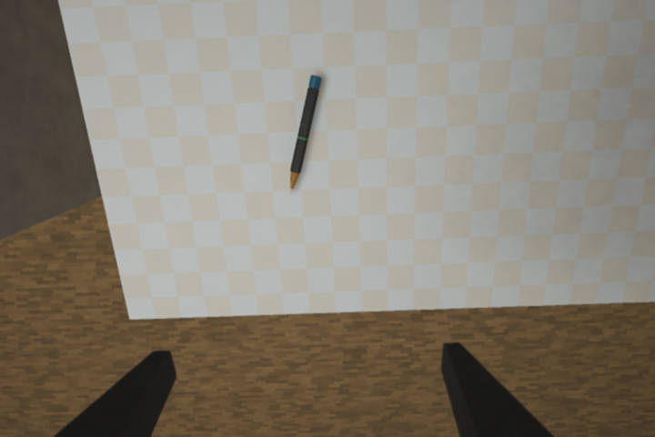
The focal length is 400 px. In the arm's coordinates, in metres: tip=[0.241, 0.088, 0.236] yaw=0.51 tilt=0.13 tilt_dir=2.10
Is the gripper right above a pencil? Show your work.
Pencil: pixel (305, 128)
Where the gripper would land: (330, 182)
Error right in the image ~ -0.017 m
Error up in the image ~ 0.044 m
Image right, in the arm's axes = (cos(yaw), sin(yaw)) = (cos(0.51), sin(0.51)) = (0.873, 0.488)
Image up, in the arm's axes = (-sin(yaw), cos(yaw)) = (-0.488, 0.873)
Move = error right * image right + error up * image up = -0.017 * (0.873, 0.488) + 0.044 * (-0.488, 0.873) = (-0.036, 0.030) m
New position = tip + move = (0.241, 0.088) + (-0.036, 0.030) = (0.205, 0.118) m
Length of the move = sqrt((-0.036)**2 + 0.030**2) = 0.047 m
Lined up (within 0.02 m)? 0.047 >= 0.02, so no
